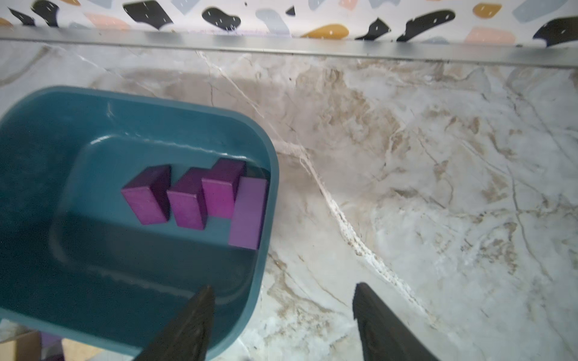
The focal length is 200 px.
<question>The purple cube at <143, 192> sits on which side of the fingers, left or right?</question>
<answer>Looks like left.</answer>
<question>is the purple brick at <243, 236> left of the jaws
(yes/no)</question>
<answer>Yes.</answer>
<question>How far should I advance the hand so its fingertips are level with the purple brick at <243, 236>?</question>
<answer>Estimated 3.1in.</answer>
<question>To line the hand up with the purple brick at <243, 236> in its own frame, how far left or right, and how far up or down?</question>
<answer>Move 1.5in to the left and 1.4in down.</answer>
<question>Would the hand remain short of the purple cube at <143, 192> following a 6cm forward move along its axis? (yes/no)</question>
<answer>Yes.</answer>
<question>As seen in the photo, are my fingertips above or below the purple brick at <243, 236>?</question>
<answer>In the photo, the fingertips are below the purple brick at <243, 236>.</answer>
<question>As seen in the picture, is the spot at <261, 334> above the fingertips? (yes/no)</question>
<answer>No.</answer>
